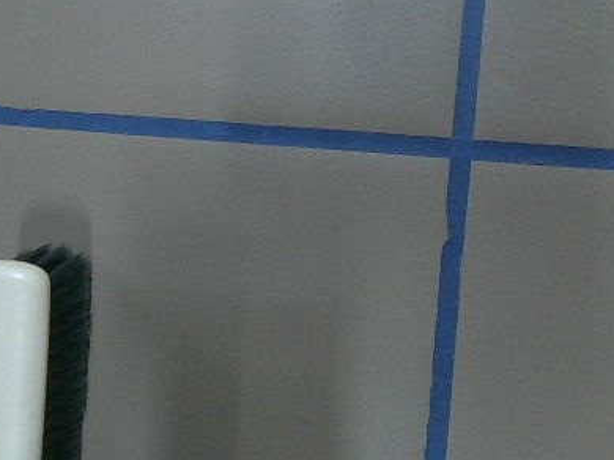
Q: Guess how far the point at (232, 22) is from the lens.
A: About 36.4cm.
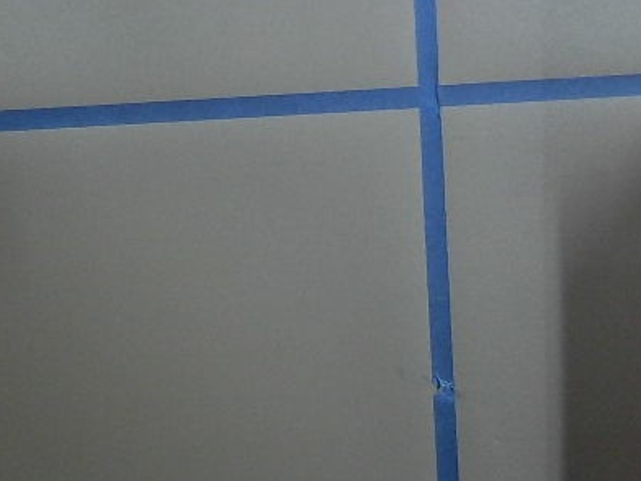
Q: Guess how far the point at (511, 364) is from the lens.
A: About 35.4cm.
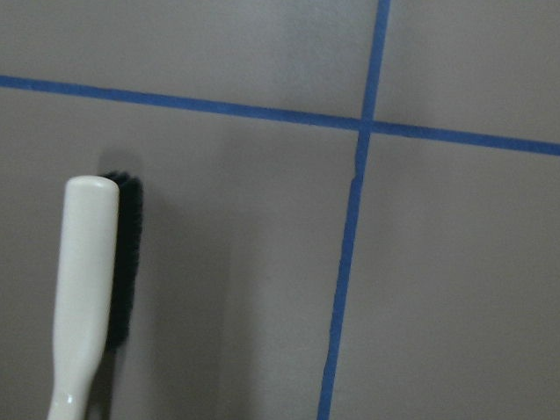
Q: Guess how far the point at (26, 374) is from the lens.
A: About 35.5cm.
